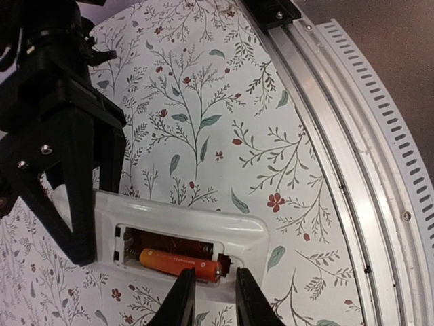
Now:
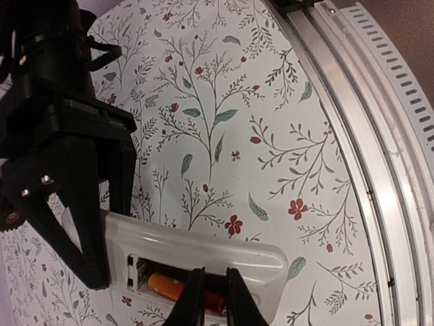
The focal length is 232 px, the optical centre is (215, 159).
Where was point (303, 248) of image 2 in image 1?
[282, 237]
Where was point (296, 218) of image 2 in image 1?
[274, 210]
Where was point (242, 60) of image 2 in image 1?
[226, 71]
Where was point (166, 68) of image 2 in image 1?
[156, 78]
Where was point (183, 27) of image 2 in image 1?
[173, 40]
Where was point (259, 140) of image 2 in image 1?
[240, 142]
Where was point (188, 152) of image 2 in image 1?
[176, 153]
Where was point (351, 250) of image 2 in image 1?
[327, 238]
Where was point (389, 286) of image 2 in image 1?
[366, 273]
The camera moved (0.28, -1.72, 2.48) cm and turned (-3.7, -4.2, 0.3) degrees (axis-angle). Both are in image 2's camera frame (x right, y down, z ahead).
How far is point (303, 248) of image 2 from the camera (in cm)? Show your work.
Match in image 1: (282, 237)
Lens distortion: too large to triangulate
Depth ≈ 19.3 cm
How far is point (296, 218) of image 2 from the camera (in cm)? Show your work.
Match in image 1: (274, 210)
Lens distortion: too large to triangulate
Depth ≈ 20.2 cm
